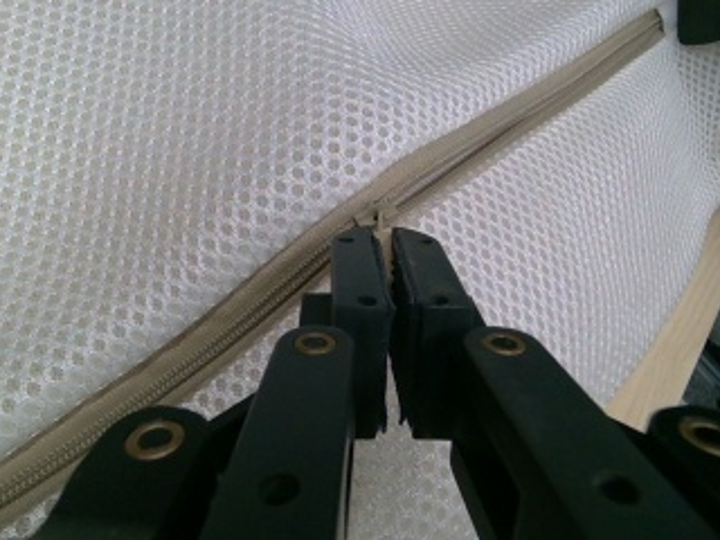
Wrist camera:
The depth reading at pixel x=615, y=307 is 17.5 centimeters.
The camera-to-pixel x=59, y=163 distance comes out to 11.5 centimeters.
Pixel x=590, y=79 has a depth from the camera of 19.3 centimeters.
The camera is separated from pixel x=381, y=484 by 10.7 centimeters.
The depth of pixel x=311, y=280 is 12.2 centimeters.
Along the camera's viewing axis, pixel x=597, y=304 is 16.9 centimeters out.
